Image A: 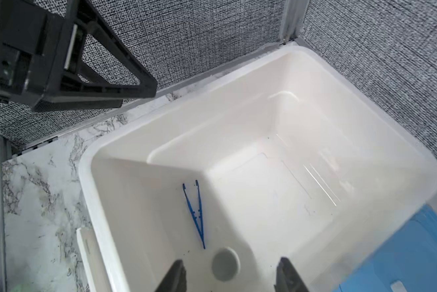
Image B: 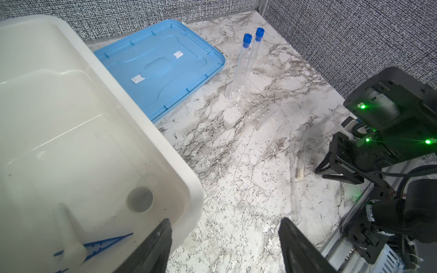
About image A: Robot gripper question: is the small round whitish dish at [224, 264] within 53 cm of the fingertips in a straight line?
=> Yes.
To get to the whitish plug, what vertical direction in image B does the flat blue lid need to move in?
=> Down.
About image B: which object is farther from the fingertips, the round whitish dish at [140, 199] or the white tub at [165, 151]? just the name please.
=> The round whitish dish.
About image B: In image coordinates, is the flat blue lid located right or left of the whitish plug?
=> Left.
